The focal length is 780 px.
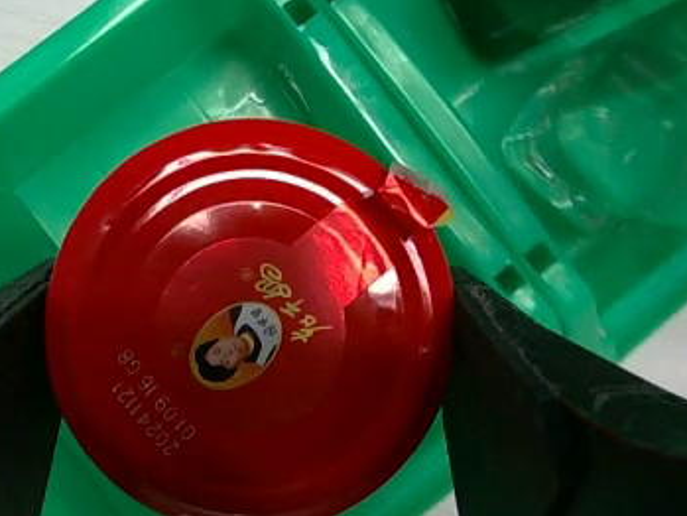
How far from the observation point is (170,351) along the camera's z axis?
12.0 cm

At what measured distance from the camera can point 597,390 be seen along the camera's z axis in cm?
8.9

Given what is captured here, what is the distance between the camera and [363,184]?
0.120 metres

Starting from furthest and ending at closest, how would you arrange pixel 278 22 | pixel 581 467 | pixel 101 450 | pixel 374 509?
pixel 374 509
pixel 278 22
pixel 101 450
pixel 581 467

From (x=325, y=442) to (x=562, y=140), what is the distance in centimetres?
16.4

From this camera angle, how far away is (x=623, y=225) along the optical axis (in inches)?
10.30

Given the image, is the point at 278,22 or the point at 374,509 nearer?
the point at 278,22

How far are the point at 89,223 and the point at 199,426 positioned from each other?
3.6cm

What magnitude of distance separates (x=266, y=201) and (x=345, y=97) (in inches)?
3.46

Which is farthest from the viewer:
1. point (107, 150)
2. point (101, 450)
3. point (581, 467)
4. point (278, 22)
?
point (107, 150)

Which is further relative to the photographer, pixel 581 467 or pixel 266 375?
pixel 266 375

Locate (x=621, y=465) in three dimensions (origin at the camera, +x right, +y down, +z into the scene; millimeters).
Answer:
(24, 18, 70)

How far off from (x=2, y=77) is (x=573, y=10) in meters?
0.165

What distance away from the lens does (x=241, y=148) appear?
119 mm

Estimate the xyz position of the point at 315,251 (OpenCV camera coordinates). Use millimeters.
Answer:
(-4, -1, 120)

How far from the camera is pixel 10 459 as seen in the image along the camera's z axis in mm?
111

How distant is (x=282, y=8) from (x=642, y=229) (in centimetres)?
14.0

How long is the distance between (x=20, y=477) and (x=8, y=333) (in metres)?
0.023

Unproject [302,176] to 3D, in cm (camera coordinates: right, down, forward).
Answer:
(-0.7, -1.3, 11.9)

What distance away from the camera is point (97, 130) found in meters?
0.260

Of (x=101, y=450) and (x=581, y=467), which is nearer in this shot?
(x=581, y=467)

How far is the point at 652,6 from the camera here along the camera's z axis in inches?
9.10

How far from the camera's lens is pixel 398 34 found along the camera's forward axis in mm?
271
